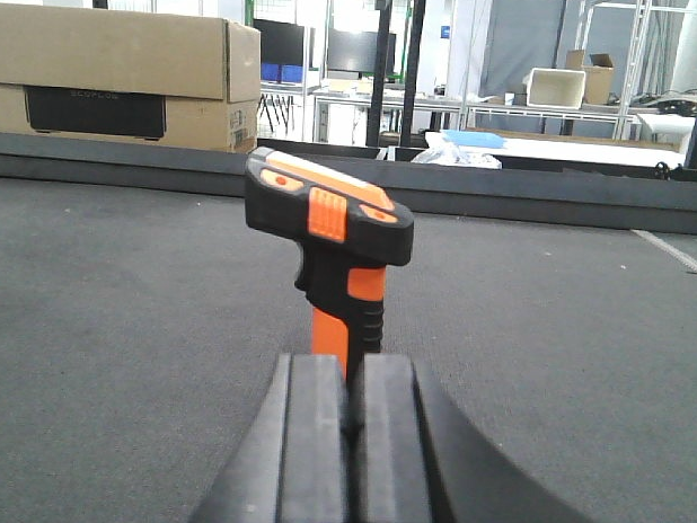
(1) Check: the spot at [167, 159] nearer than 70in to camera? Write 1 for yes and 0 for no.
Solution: 1
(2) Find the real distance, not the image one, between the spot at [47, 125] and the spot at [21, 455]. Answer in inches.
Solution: ~32.3in
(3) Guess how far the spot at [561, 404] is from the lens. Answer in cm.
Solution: That's 43.3cm.
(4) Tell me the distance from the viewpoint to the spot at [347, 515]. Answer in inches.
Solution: Looks like 3.0in.
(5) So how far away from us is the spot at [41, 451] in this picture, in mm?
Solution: 354mm, roughly.
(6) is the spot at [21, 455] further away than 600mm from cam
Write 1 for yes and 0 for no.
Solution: 0
